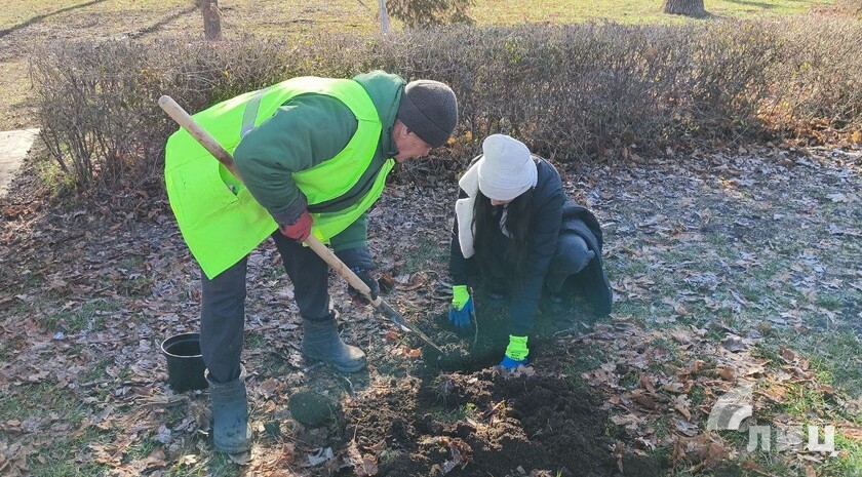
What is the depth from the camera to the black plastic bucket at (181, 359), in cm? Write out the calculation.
Edge pixels: (179, 334), (189, 391)
True span across the line of sight ≈ 33.0 cm
Span in pixels = sqrt((189 - 179)^2 + (391 - 334)^2) = 58 px
Focal length ≈ 660 px
Distance from the camera = focal length * true span / span in pixels = 660 * 33.0 / 58 = 375.5 cm
